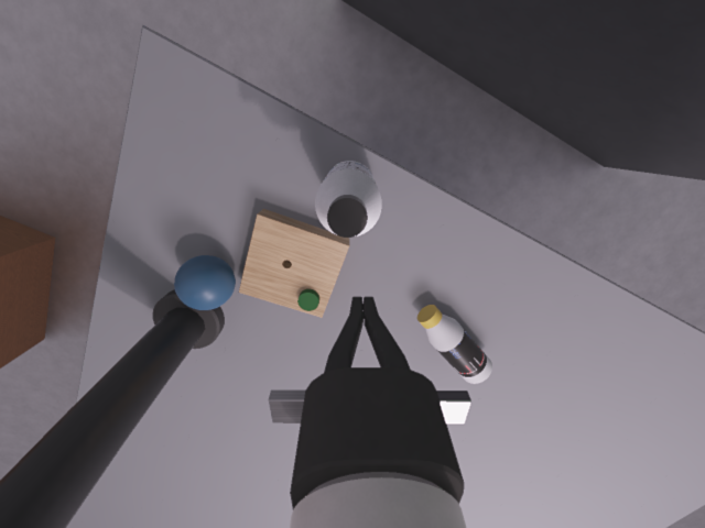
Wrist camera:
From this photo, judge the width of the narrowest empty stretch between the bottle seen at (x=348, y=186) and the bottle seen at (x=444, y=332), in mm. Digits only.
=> 157
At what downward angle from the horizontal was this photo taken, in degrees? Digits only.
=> 66
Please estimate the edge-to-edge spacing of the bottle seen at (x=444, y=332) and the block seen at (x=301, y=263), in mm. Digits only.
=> 120
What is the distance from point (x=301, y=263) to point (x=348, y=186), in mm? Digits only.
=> 150
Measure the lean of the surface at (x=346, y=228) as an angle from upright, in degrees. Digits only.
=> 90
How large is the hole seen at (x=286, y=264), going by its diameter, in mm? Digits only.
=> 12
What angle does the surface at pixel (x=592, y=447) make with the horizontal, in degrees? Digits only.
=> 0
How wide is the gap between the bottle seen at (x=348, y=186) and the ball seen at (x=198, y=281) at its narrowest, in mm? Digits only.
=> 144
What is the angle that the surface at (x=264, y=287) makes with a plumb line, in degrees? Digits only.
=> 90
